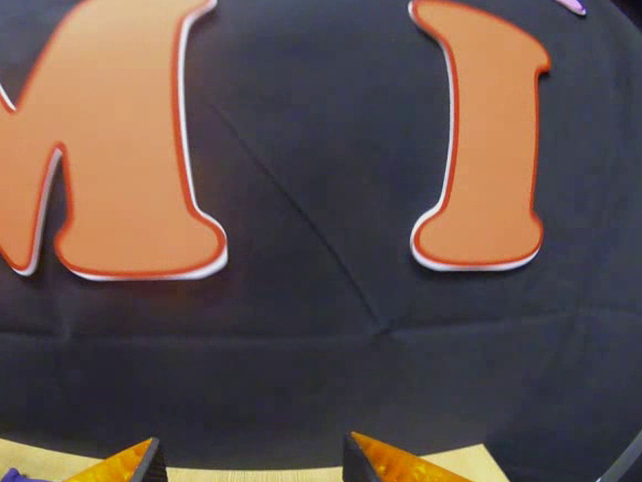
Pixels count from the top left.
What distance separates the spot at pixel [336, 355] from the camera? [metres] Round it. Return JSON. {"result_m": 0.33}
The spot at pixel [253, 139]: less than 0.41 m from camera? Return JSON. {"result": true}
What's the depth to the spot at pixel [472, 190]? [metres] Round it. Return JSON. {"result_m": 0.29}
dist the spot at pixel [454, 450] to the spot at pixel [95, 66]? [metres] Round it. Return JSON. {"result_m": 0.74}
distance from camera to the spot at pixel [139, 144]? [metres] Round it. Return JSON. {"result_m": 0.23}
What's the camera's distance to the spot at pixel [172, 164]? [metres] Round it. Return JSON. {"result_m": 0.24}
